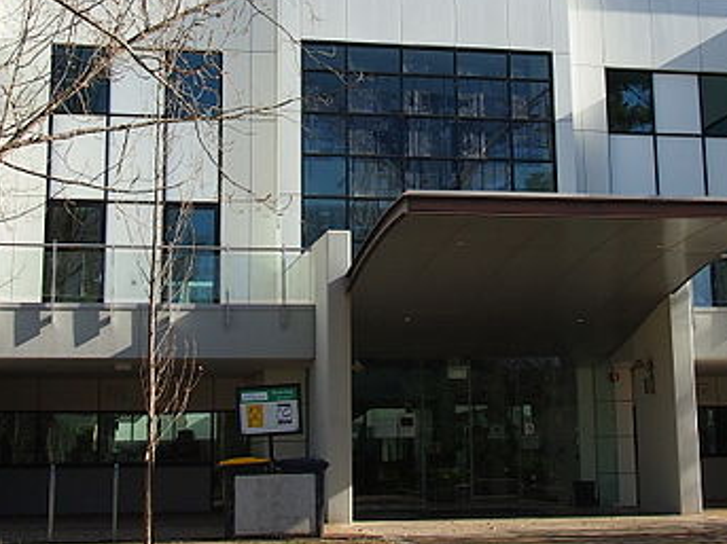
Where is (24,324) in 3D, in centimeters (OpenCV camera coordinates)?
(-600, 91, 2499)

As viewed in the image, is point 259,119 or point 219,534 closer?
point 219,534

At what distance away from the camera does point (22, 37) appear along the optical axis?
8.41 m

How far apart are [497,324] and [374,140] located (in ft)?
17.4

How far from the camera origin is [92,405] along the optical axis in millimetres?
30674

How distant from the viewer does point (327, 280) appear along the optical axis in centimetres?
2499

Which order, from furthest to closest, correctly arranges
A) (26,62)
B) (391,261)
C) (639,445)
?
(639,445), (391,261), (26,62)

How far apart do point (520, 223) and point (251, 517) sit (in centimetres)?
600

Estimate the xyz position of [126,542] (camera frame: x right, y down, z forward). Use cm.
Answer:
(-353, 401, 2126)

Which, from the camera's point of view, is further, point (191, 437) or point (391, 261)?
point (191, 437)

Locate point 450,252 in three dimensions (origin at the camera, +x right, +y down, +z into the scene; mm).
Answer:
(1409, -317, 22414)

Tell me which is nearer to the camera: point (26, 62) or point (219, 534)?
point (26, 62)

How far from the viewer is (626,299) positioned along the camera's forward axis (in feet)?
84.9

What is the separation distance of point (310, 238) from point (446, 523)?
7442 millimetres

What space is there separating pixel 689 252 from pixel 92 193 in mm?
12265

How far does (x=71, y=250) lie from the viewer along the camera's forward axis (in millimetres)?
25016

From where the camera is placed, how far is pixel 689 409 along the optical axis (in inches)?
1025

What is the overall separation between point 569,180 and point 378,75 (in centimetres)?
491

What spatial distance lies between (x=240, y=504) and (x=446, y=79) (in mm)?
12378

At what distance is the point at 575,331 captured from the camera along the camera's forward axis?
28.0 metres

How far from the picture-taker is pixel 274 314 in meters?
25.7

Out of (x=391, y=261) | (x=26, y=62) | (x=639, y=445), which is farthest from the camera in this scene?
(x=639, y=445)

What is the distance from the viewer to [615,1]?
106 ft
